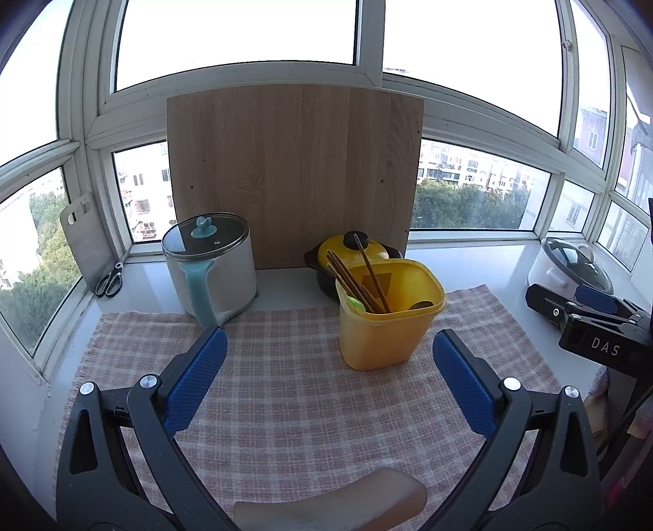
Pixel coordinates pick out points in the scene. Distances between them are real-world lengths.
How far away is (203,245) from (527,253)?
1.04 meters

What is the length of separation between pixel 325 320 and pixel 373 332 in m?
0.17

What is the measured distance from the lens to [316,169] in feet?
1.64

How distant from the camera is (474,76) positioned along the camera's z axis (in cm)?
50.1

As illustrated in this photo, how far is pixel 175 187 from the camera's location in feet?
1.50

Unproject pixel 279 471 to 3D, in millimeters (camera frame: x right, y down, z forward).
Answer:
(-60, 268, 227)

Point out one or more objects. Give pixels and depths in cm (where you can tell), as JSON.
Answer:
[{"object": "small cutting board", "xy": [84, 241]}, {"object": "checked cloth", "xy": [286, 409], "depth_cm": 30.9}, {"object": "wooden board", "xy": [294, 175], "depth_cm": 49.8}]

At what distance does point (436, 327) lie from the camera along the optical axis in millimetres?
451

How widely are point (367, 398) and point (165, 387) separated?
0.33 m

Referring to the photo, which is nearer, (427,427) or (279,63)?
(427,427)

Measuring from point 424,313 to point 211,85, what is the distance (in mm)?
567

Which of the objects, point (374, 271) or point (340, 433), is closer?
point (340, 433)

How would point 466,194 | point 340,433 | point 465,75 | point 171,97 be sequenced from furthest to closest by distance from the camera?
point 466,194 → point 465,75 → point 171,97 → point 340,433

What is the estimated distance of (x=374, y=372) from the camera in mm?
369

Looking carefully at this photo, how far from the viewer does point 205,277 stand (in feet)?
1.13

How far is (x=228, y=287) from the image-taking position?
40.8cm

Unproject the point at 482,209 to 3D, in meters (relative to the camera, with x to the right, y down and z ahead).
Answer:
(0.548, -0.174, 0.757)

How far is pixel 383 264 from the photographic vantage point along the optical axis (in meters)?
0.39
